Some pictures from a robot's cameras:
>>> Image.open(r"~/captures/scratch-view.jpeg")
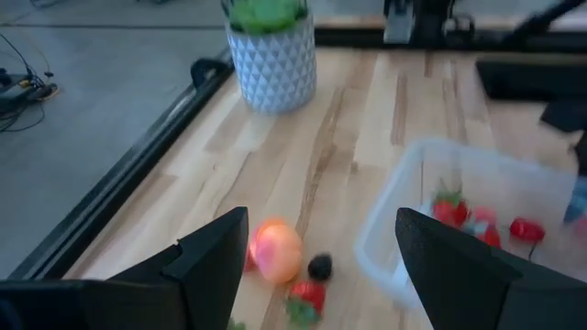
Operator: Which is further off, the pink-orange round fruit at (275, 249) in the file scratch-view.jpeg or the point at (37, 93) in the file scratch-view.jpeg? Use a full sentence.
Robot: Of the pink-orange round fruit at (275, 249) in the file scratch-view.jpeg and the point at (37, 93) in the file scratch-view.jpeg, the one sitting further away is the point at (37, 93) in the file scratch-view.jpeg.
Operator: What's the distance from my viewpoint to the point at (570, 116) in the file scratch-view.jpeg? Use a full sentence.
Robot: From where the picture was taken, the point at (570, 116) in the file scratch-view.jpeg is about 26.5 cm away.
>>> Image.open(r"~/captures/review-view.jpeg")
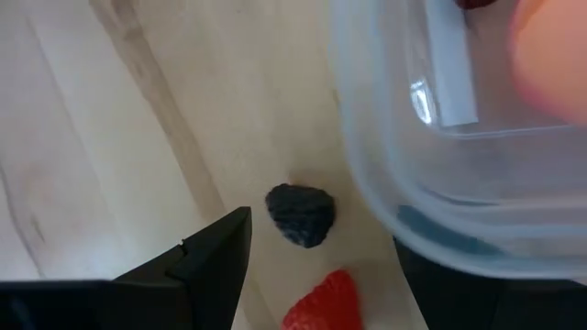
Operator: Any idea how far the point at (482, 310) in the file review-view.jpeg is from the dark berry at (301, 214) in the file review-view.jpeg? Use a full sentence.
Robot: Measured point to point, the point at (482, 310) in the file review-view.jpeg and the dark berry at (301, 214) in the file review-view.jpeg are 6.4 cm apart.
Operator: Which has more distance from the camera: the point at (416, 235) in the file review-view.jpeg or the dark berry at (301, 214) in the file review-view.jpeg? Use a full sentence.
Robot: Between the dark berry at (301, 214) in the file review-view.jpeg and the point at (416, 235) in the file review-view.jpeg, the object deeper in the scene is the dark berry at (301, 214) in the file review-view.jpeg.
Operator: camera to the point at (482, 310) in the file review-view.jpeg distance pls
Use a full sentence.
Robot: In camera coordinates, the point at (482, 310) in the file review-view.jpeg has a depth of 6.3 cm.
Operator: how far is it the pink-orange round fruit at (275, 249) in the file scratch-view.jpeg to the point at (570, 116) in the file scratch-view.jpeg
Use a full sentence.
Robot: The distance from the pink-orange round fruit at (275, 249) in the file scratch-view.jpeg to the point at (570, 116) in the file scratch-view.jpeg is 29.5 cm.
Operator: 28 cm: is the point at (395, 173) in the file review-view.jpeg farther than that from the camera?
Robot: No
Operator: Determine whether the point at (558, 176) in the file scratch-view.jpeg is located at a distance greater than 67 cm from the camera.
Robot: No
